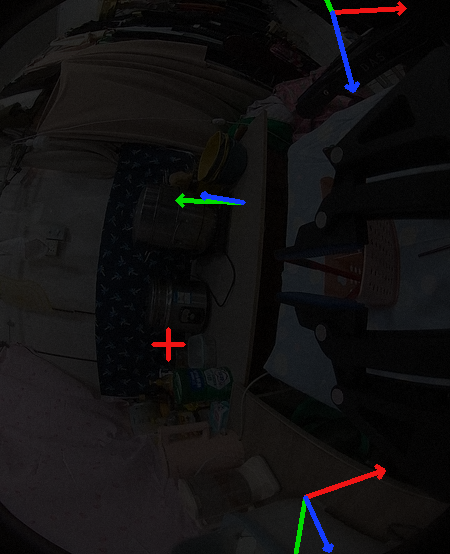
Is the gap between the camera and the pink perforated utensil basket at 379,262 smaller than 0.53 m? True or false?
true

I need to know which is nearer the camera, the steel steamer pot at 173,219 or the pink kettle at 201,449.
the pink kettle

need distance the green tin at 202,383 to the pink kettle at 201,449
0.220 m

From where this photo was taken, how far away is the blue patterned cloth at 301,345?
0.448 m

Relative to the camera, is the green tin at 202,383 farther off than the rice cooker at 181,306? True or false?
false

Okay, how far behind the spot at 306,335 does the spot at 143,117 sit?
0.423 m

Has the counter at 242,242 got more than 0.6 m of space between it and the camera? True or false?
true

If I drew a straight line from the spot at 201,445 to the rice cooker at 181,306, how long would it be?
0.537 m

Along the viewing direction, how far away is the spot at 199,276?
1.108 m

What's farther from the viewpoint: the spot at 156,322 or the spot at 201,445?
the spot at 156,322

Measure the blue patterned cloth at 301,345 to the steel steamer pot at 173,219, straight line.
0.606 m

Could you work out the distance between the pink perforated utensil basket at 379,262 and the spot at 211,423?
0.783 m

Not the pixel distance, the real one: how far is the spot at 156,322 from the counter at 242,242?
0.473 m

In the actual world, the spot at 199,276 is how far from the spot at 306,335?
0.752 m

